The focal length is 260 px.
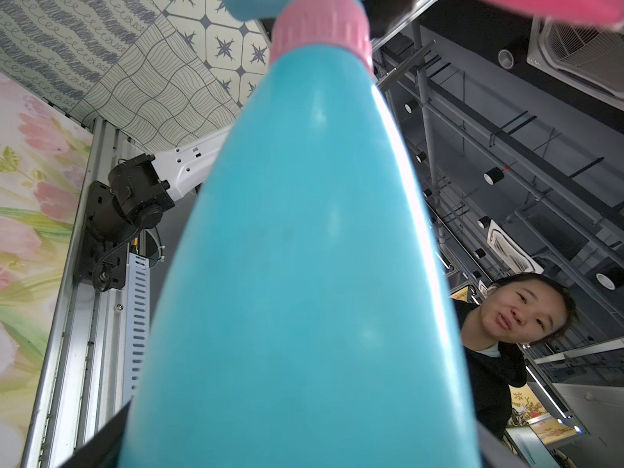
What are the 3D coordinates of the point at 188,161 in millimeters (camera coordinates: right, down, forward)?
(-190, -104, 385)

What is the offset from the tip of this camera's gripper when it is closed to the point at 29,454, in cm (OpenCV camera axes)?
(-26.4, 15.1, 13.8)

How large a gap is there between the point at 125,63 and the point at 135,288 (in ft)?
1.460

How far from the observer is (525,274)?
779mm

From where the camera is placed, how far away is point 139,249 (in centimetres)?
47.4

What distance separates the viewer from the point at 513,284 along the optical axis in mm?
765

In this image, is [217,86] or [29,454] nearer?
[29,454]

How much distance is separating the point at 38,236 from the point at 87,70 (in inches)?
14.73

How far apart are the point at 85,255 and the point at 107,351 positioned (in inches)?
5.39

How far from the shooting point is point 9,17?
0.405m

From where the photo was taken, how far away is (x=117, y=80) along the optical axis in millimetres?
531

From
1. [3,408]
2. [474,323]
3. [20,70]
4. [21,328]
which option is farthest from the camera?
[474,323]

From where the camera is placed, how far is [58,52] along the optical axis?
46.2 cm

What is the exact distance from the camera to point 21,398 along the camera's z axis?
245mm

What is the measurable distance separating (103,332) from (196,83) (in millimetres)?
528

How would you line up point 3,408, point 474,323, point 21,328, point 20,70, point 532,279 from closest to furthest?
point 3,408
point 21,328
point 20,70
point 532,279
point 474,323

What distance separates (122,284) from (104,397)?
152 mm

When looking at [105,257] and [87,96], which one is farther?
[87,96]

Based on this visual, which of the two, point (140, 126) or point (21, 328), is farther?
point (140, 126)

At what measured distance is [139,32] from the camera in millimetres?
489

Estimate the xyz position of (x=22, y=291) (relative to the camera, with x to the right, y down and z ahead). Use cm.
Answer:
(-34.6, 6.5, 28.5)

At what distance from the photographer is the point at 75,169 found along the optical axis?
43.4 cm

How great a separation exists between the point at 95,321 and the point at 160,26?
0.529 meters

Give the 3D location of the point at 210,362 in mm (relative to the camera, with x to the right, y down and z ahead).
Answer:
(-21, 24, 52)

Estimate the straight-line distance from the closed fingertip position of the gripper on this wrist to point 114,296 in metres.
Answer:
0.416

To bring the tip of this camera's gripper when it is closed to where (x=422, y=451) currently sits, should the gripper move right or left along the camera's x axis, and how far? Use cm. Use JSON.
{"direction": "right", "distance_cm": 2.9}

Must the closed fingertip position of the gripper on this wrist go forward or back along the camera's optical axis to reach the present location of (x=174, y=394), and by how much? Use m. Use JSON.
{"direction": "back", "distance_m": 0.043}
